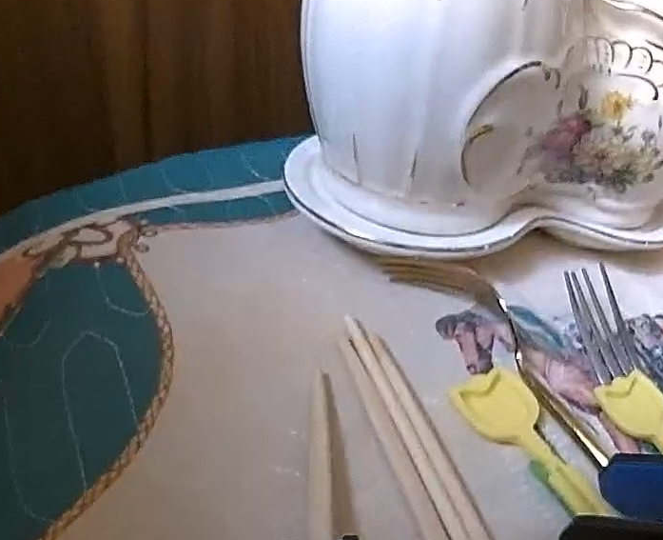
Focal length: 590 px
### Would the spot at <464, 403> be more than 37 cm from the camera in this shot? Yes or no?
no

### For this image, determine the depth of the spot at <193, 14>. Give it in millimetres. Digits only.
376

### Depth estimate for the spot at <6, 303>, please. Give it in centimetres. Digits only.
19.0

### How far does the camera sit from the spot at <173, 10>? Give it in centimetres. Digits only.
36.8

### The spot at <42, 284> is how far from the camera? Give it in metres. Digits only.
0.195

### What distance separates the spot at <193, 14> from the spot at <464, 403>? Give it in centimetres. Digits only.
33.0

